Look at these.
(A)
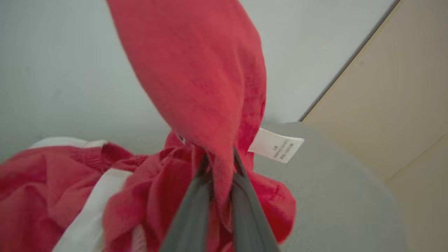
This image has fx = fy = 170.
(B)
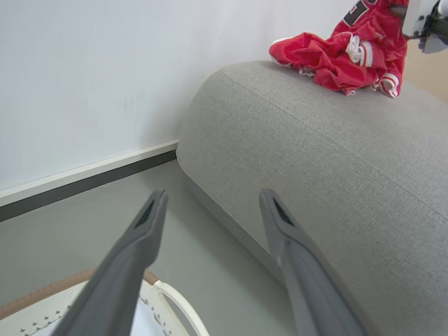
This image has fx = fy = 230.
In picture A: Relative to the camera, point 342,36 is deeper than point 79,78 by 0.237 m.
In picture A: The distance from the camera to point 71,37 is 0.222 m.
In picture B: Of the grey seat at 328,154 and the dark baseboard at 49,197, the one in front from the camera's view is the grey seat.
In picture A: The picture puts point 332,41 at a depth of 0.497 m.
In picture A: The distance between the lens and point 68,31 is 0.216 m.
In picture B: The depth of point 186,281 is 0.431 m.
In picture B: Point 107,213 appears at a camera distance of 0.485 m.
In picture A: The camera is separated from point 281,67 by 0.472 m.
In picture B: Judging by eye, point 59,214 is 0.444 m from the camera.
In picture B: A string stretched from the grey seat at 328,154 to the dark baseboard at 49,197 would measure 0.531 m.
